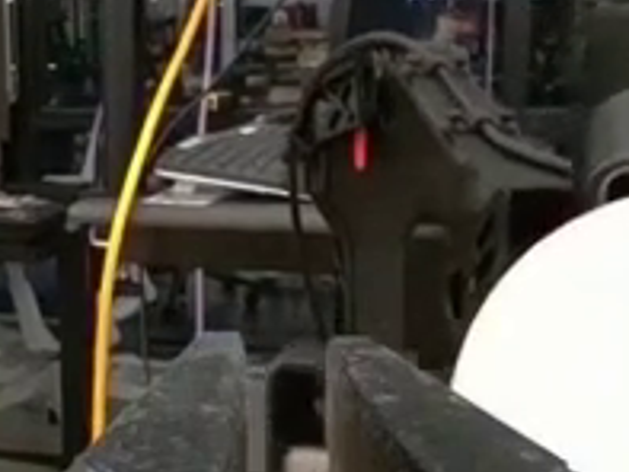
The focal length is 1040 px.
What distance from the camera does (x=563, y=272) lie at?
0.400 ft

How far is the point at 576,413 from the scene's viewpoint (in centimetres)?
11.5

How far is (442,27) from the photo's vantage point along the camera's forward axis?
1.273m

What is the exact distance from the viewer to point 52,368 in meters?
2.711

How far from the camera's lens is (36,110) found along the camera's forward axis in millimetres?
3207

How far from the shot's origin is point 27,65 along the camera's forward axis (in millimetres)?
3199

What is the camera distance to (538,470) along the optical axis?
7.7cm

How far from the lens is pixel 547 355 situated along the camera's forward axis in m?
0.118

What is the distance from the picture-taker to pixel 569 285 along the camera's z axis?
0.397 feet
